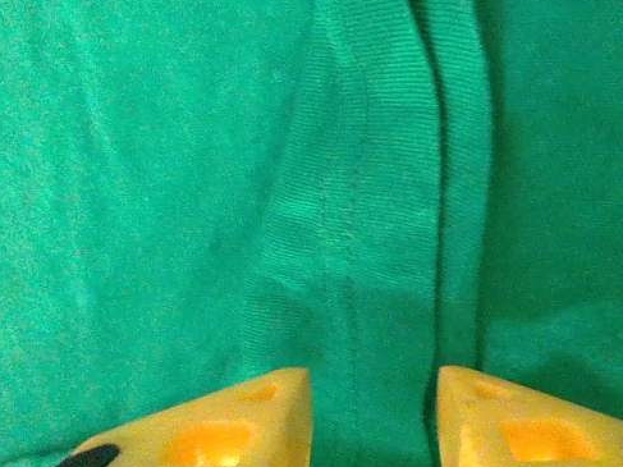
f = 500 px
* **remaining fingertip advance to the green cloth at (150, 129):** 52 millimetres
* **the green cloth at (150, 129) left-right relation to gripper:** left
* **Hand cam up/down from the tool axis for the green cloth at (150, 129):** up
